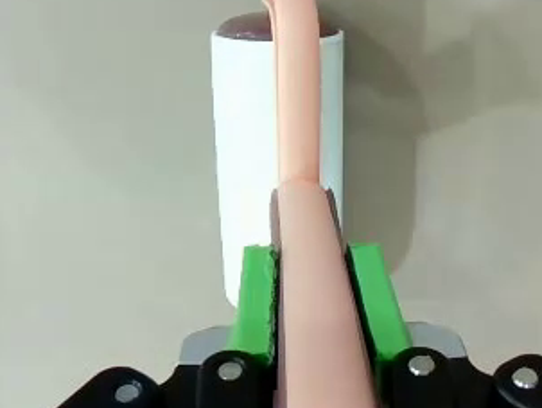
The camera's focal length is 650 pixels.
**Question:** Using depth, how far is the spot at 11,159 from the spot at 519,209, in mm?
**Answer:** Just about 271 mm.

**Question:** Which one is farther, camera-wise: the spot at 291,234 or the spot at 8,144?
**Answer:** My answer is the spot at 8,144.

**Question:** Which object lies further away from the lens, the spot at 402,234 or the spot at 11,159?
**Answer:** The spot at 11,159, it's more distant.

